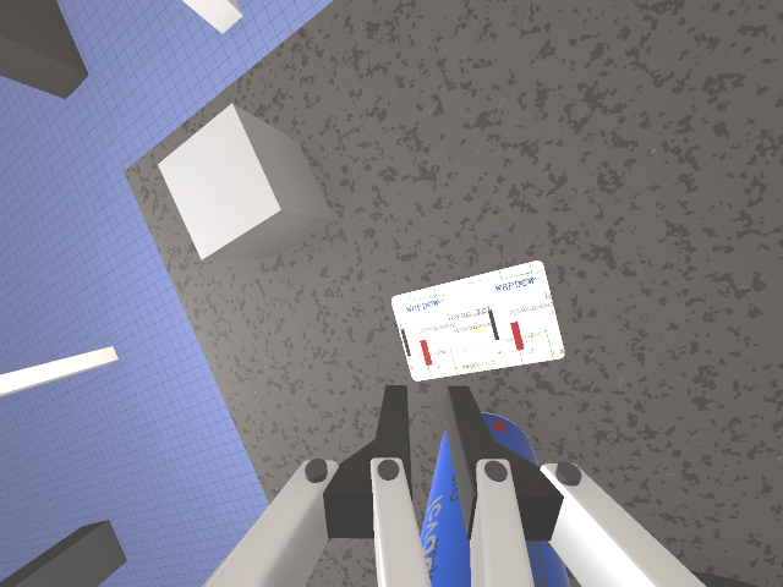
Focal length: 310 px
Is the pointing axis of your fingers within 50 mm of the block at (244, 188)? Write 1 for yes and 0 for no. -> 0
Gripper needs to face pixel (202, 215). What's the shift across and up/down? A rough figure will do. -> left by 106 mm; up by 46 mm
Distance from the jaw tips to the card at (480, 323) along the approach axis? A rough figure will do. -> 79 mm
